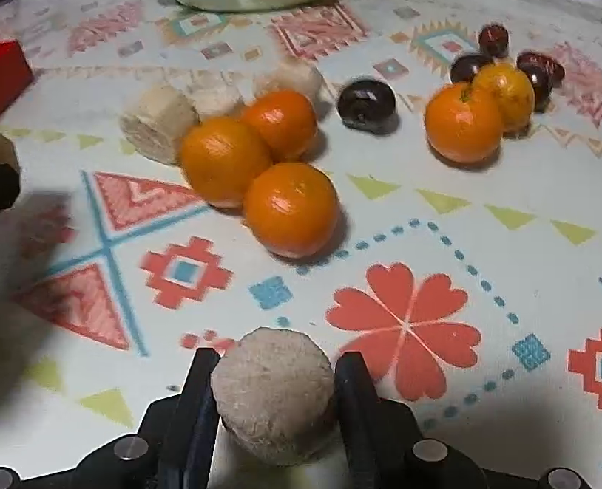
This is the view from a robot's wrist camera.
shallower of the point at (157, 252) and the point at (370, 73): the point at (157, 252)
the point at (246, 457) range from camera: 12.8 centimeters
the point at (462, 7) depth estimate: 31.2 centimeters
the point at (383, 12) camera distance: 30.3 centimeters
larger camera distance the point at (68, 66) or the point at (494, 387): the point at (68, 66)
